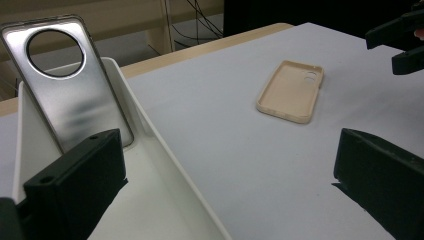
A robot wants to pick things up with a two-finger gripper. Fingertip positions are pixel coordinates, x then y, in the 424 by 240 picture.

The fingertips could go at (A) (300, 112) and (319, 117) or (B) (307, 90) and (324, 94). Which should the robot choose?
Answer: B

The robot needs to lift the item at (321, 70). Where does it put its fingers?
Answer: [[262, 81], [276, 84]]

